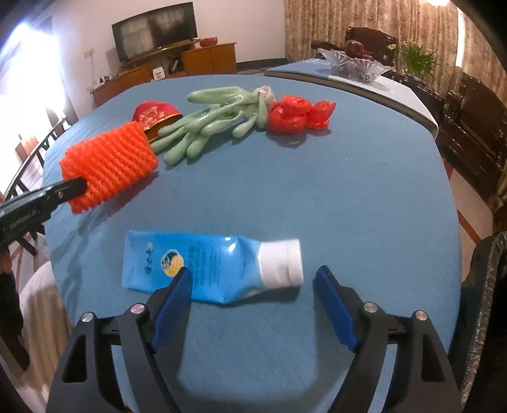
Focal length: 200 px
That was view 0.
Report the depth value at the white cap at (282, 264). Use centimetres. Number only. 10.6
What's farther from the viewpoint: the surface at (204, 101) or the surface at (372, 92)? surface at (372, 92)
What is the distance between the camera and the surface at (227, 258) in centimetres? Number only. 11.7
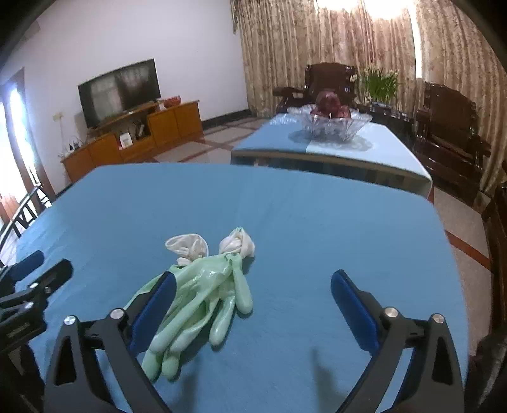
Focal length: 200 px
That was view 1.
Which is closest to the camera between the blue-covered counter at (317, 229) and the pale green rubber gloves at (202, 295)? pale green rubber gloves
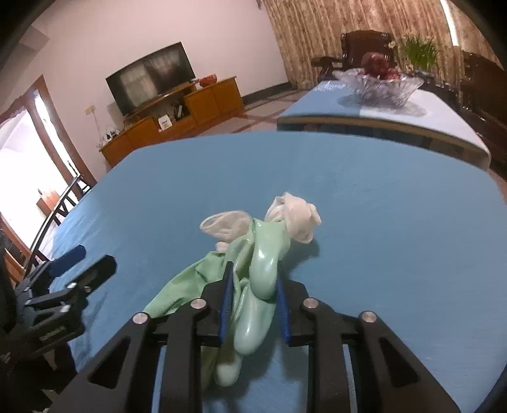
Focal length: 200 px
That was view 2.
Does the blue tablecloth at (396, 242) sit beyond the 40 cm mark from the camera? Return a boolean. False
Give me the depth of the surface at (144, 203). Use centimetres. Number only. 33.9
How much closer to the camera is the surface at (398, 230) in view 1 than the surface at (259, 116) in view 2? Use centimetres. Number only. 201.3
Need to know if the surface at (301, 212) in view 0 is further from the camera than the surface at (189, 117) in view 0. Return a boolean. False
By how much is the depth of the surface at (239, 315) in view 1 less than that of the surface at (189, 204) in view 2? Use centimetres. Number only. 10.8
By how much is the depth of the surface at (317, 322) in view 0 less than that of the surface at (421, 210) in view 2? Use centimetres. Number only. 5.1
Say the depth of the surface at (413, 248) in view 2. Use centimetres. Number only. 13.1
